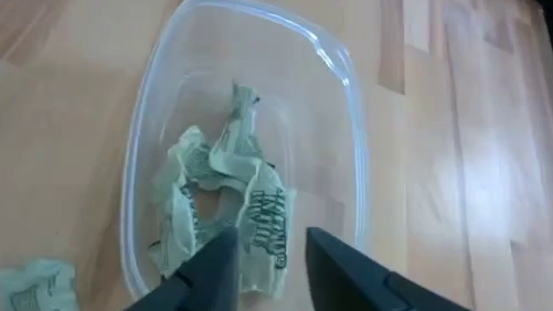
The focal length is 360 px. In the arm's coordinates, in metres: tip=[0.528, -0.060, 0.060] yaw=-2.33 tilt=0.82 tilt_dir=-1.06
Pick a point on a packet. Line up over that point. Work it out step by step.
Packet: pixel (265, 227)
Where the gripper would land: (224, 279)
Gap right in the picture ~ 0.009 m
Gap up in the picture ~ 0.017 m
Picture right, in the arm's axes = (cos(yaw), sin(yaw)) = (cos(-2.33), sin(-2.33)) = (-0.688, -0.725)
Picture up, in the arm's axes = (-sin(yaw), cos(yaw)) = (0.725, -0.688)
Move = gap right * picture right + gap up * picture up = 0.009 * (-0.688, -0.725) + 0.017 * (0.725, -0.688) = (0.006, -0.018) m
Target = tip + move = (0.528, -0.060) + (0.006, -0.018) = (0.534, -0.078) m
Distance to move = sqrt(0.006**2 + (-0.018)**2) = 0.019 m
Already lined up (within 0.02 m)? 0.019 < 0.02, so yes
